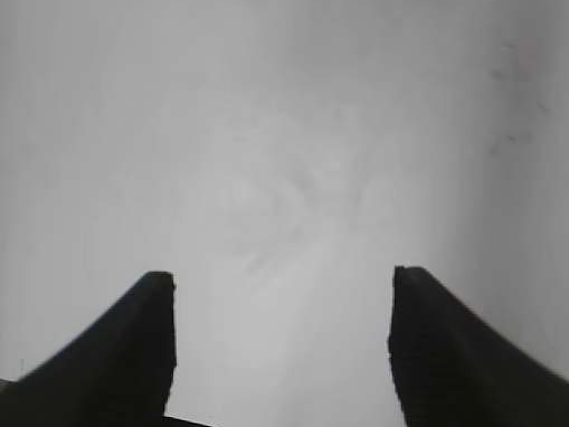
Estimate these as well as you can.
Input: distance from camera to pixel column 210, row 103?
(A) 19.6 centimeters
(B) 30.3 centimeters
Output: (B) 30.3 centimeters
Input: What's the range from the camera to pixel column 378, row 272?
(A) 64.0 centimeters
(B) 31.4 centimeters
(C) 15.4 centimeters
Output: (B) 31.4 centimeters
Input: How far away from the viewer does pixel column 332, row 126 sit?
(A) 64.1 centimeters
(B) 29.5 centimeters
(C) 13.6 centimeters
Output: (B) 29.5 centimeters
Input: Please tell me the depth of pixel column 530, row 312 as seen from the camera.
(A) 271.8 centimeters
(B) 131.3 centimeters
(C) 30.6 centimeters
(D) 63.4 centimeters
Output: (C) 30.6 centimeters
Input: Work out how far pixel column 210, row 103 is from pixel column 338, row 343.
(A) 131.5 centimeters
(B) 16.0 centimeters
(C) 65.1 centimeters
(D) 32.3 centimeters
Output: (B) 16.0 centimeters
Input: Does pixel column 416, row 97 or pixel column 372, row 350 sit farther from the camera?
(A) pixel column 372, row 350
(B) pixel column 416, row 97
Output: (A) pixel column 372, row 350
Input: Range to pixel column 338, row 343?
(A) 33.2 centimeters
(B) 6.6 centimeters
(C) 11.4 centimeters
(D) 19.4 centimeters
Output: (A) 33.2 centimeters
